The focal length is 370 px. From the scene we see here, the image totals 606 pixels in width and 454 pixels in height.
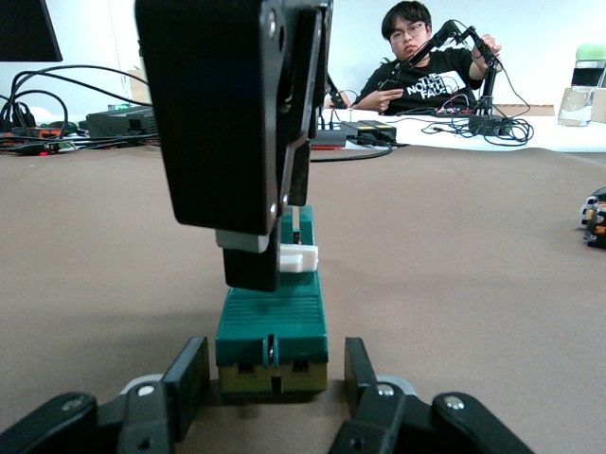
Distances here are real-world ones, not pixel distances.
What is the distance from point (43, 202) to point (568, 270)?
0.479 meters

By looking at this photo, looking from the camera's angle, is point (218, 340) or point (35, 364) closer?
point (218, 340)

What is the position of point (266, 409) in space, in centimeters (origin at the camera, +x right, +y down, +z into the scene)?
(-1.6, 7.0, 14.4)

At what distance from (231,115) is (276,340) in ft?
0.279

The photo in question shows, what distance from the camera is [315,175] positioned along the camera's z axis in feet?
1.598

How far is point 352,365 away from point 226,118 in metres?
0.094

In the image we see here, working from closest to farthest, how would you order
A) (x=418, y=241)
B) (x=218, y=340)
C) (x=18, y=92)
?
(x=218, y=340) → (x=418, y=241) → (x=18, y=92)

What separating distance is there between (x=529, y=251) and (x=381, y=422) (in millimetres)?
234

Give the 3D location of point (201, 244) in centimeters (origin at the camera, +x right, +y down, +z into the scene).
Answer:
(-8.2, 1.0, 28.7)

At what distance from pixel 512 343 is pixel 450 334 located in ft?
0.096

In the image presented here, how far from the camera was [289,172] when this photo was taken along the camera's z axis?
0.425ft

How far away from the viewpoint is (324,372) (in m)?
0.146

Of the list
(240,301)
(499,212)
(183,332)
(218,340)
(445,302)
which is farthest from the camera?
(499,212)

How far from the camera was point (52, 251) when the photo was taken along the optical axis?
0.905ft

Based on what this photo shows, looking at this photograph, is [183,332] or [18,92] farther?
[18,92]

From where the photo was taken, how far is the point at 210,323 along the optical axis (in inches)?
7.67

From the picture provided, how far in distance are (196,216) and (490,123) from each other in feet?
3.035

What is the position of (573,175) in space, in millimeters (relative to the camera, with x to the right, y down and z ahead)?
(359, -75, 487)

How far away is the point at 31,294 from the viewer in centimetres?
22.0

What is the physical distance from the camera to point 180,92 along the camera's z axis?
9.1cm

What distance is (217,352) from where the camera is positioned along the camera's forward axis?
140 millimetres

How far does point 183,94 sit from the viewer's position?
9.1cm

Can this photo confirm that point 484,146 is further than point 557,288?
Yes
